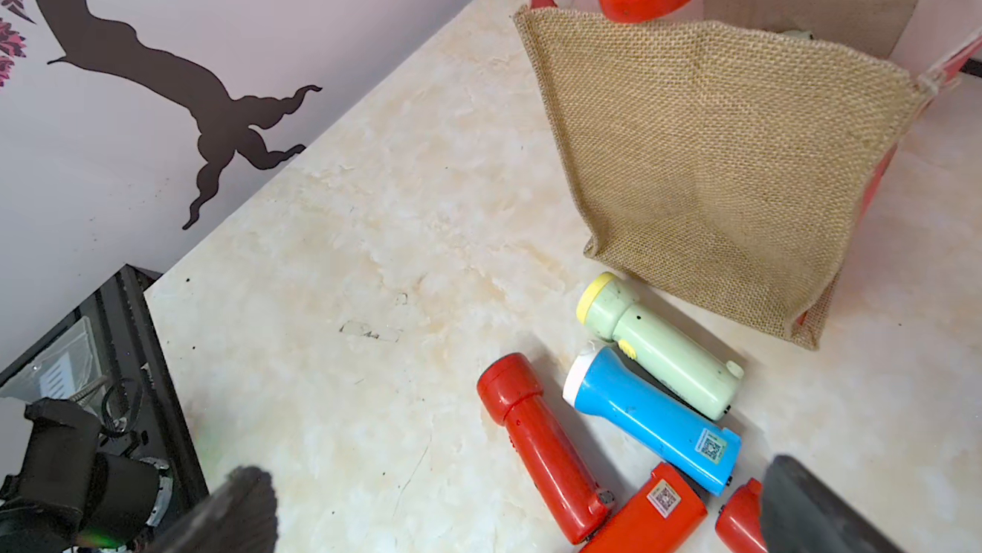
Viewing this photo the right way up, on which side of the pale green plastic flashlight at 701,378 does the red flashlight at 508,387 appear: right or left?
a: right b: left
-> b: left
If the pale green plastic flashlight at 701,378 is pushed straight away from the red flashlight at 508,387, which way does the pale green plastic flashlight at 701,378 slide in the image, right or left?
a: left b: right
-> b: right
